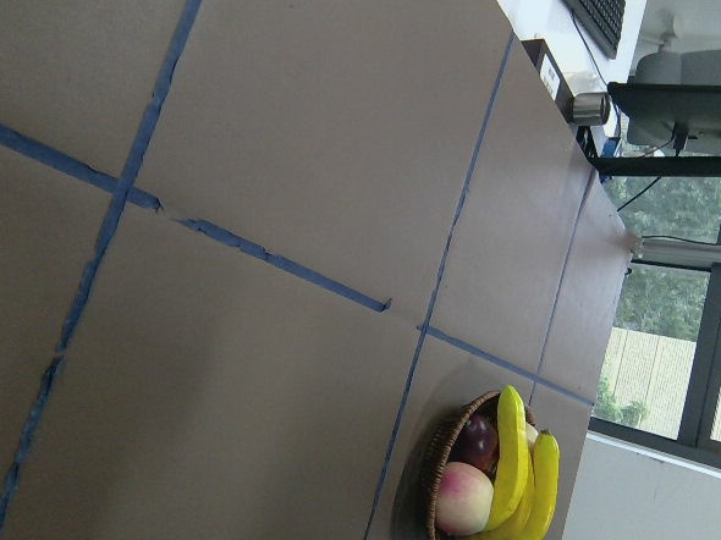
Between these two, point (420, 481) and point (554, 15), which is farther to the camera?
point (554, 15)

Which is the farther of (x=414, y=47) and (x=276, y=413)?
(x=414, y=47)

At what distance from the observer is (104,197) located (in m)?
0.343

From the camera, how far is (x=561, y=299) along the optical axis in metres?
1.004

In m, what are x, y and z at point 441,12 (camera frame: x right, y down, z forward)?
(0.085, -0.268, 0.596)

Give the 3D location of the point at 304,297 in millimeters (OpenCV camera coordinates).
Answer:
(-48, 24, 491)

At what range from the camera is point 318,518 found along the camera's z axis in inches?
21.50

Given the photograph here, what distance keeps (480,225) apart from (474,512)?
345mm

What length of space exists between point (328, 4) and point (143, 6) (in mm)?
170

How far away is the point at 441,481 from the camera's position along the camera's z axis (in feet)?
2.160

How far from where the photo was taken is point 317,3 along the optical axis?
457mm

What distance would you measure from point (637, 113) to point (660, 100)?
0.083 metres

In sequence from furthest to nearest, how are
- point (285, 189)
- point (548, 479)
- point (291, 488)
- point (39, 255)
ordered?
point (548, 479) > point (291, 488) > point (285, 189) > point (39, 255)

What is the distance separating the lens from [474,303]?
746 mm

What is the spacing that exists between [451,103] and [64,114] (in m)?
0.425

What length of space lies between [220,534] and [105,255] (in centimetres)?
24.7

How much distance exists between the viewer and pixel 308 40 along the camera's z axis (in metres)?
0.456

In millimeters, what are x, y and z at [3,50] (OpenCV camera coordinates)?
(-183, -112, 292)

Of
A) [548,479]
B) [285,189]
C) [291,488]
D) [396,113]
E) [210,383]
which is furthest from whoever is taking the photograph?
[548,479]

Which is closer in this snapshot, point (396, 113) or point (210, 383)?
point (210, 383)

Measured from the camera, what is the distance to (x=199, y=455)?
425 millimetres

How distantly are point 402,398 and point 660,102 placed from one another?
0.701 metres

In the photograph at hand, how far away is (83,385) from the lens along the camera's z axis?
34.8cm
